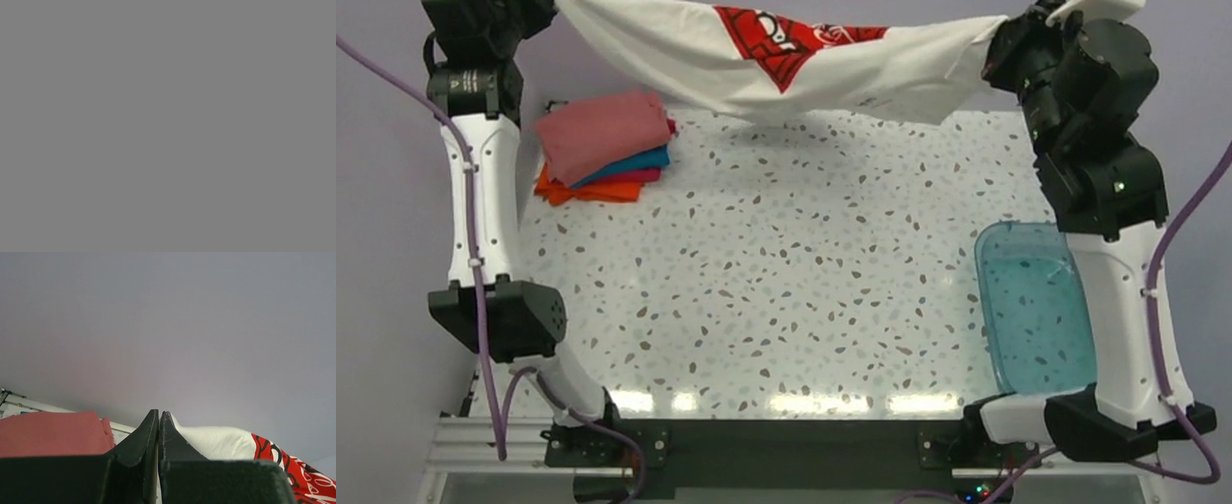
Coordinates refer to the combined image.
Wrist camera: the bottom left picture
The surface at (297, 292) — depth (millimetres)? 337 millimetres
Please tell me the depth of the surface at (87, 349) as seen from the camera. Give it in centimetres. 43.5 centimetres
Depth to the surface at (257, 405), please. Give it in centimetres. 58.2 centimetres
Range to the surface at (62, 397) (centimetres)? 56.4 centimetres
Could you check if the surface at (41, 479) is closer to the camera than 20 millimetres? no
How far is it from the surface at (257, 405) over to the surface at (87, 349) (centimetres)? 47.2 centimetres
